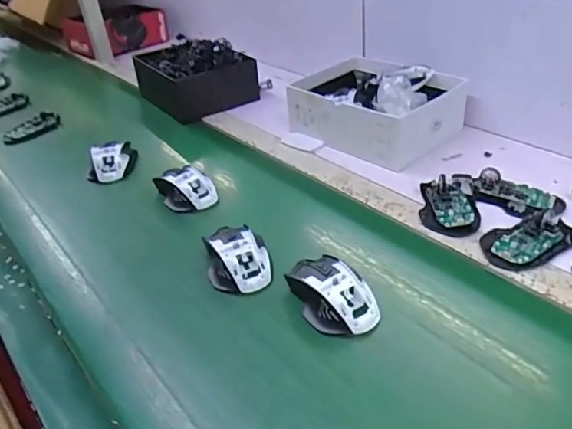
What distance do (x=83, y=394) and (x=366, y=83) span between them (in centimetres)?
65.5

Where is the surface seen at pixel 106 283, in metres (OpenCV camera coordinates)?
(-0.220, 0.085, 0.611)

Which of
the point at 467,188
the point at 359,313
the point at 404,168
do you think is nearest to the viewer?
the point at 359,313

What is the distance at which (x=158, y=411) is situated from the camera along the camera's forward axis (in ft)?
1.466

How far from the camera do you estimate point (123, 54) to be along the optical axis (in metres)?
1.383

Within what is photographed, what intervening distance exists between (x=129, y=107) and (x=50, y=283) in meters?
0.914

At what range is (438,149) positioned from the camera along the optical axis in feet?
2.611

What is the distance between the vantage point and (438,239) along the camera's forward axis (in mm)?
612

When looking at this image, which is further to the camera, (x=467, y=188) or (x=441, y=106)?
(x=441, y=106)

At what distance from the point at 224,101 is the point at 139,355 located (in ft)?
1.964

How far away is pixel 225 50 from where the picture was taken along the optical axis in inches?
40.25

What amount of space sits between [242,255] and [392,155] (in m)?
0.307

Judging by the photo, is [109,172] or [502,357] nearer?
[502,357]

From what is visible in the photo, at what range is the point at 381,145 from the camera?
0.759 m

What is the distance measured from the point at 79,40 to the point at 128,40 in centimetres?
14.4

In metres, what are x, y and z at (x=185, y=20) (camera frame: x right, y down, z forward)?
(-0.321, -0.624, 1.601)

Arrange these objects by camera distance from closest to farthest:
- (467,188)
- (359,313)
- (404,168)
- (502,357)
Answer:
(502,357), (359,313), (467,188), (404,168)

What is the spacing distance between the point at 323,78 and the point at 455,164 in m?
0.296

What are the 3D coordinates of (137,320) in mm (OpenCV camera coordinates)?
(-166, 119, 557)

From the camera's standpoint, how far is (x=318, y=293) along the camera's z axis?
0.507 metres

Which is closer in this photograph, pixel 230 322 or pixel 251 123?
pixel 230 322

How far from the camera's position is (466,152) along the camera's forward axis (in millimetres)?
779

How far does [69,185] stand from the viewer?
0.818 m
